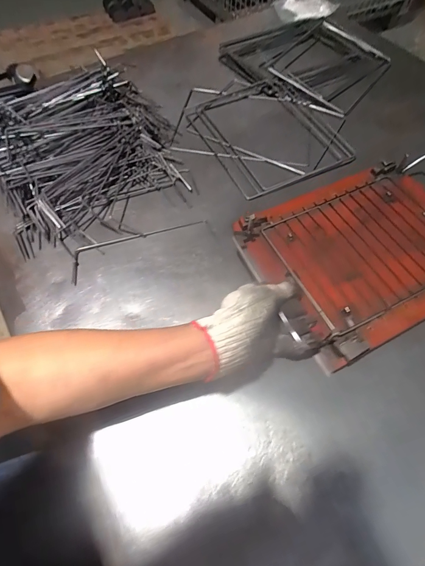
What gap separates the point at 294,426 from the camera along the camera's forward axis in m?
0.375

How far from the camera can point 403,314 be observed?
0.434 metres

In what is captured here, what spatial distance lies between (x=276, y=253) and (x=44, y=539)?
43.8 centimetres

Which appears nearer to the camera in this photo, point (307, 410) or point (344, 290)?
point (307, 410)

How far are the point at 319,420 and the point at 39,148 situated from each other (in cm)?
56.0

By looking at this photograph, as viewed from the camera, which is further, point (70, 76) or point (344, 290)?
point (70, 76)

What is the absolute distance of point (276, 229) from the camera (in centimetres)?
50.0

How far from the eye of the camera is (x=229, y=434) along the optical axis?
379 millimetres

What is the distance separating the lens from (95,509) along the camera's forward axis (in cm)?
34.8

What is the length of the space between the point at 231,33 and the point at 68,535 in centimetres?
95.8

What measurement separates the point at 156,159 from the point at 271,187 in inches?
7.57

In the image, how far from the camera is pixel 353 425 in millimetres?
375

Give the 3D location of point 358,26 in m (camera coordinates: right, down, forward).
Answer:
(0.845, -1.486, 1.983)

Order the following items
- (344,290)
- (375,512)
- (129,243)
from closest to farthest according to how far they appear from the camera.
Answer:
(375,512) → (344,290) → (129,243)

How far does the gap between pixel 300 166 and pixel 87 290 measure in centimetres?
39.5

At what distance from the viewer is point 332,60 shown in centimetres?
73.4

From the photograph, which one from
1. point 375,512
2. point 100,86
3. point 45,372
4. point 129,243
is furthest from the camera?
point 100,86

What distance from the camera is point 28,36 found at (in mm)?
1772

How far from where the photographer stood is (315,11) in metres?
0.825

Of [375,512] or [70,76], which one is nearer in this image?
[375,512]

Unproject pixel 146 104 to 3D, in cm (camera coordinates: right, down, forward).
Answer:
(-11.7, -31.6, 60.8)

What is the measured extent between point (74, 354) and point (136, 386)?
63 millimetres

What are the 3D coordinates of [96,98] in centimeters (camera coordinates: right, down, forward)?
(-20.0, -31.9, 59.0)
